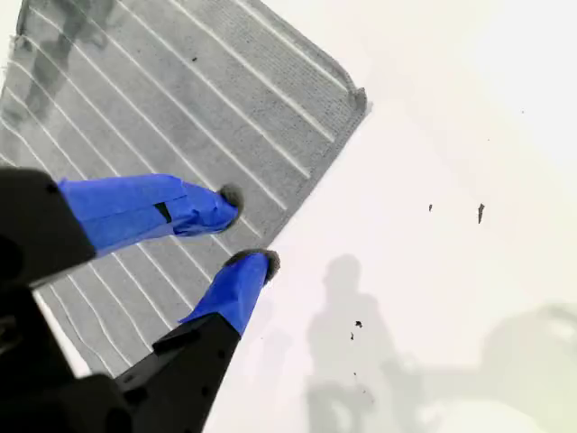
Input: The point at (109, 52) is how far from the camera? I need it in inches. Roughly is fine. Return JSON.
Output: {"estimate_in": 13}
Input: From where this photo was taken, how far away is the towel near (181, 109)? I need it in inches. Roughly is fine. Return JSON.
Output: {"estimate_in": 12}
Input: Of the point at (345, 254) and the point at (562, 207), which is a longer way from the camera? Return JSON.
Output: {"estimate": "point at (345, 254)"}
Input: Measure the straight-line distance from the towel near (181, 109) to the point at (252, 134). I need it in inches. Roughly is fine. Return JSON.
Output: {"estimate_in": 3}
